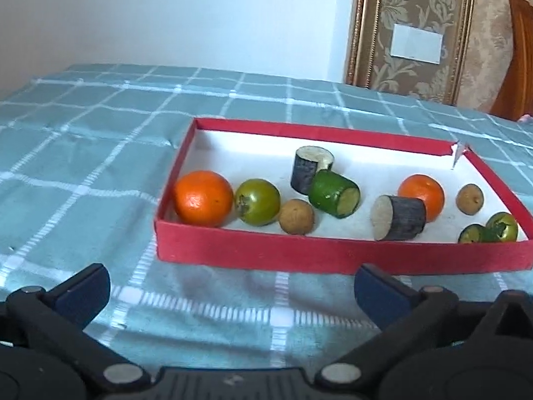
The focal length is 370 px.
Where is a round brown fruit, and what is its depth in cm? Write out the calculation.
Pixel: (296, 217)
Endpoints: (278, 216), (314, 216)
Size in pixels = 314 − 278 = 36 px
Physical size ≈ 2.6 cm
Distance = focal length × physical size ÷ size in pixels = 370 × 2.6 ÷ 36 = 26.7 cm
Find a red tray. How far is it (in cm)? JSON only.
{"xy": [241, 150], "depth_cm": 39.1}
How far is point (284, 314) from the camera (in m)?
0.203
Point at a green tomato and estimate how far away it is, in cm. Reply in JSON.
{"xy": [257, 199], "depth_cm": 26.5}
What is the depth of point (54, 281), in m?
0.209
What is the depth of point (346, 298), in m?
0.221
